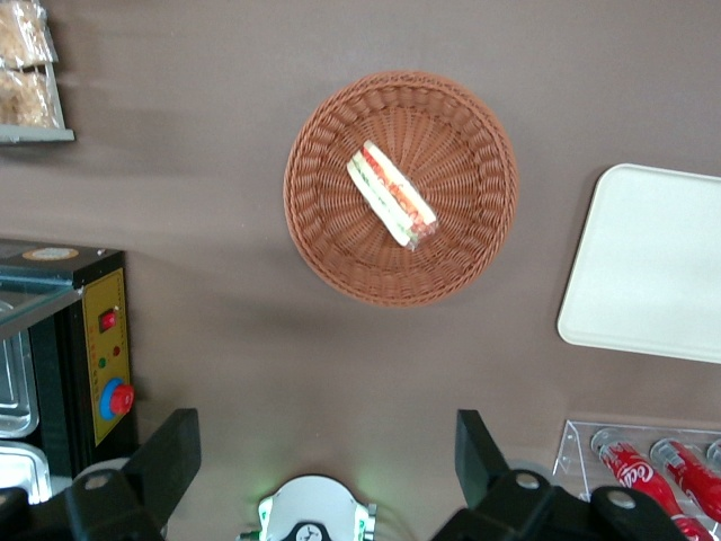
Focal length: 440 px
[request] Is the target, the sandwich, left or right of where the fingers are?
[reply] Right
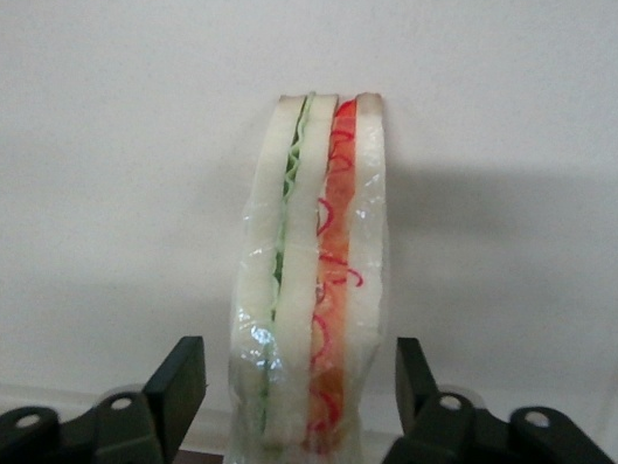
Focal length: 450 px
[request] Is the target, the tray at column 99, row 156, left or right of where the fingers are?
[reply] Left
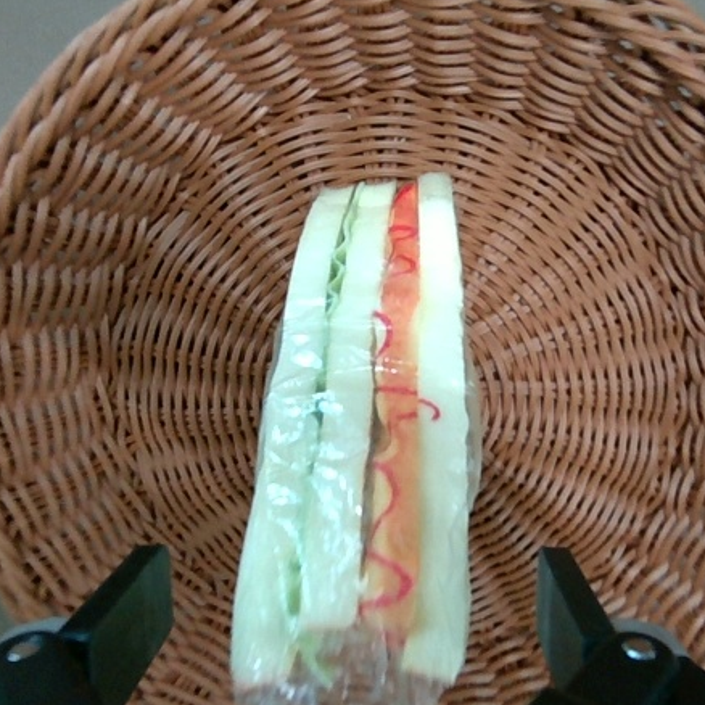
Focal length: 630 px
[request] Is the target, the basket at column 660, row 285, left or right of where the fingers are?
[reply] Right
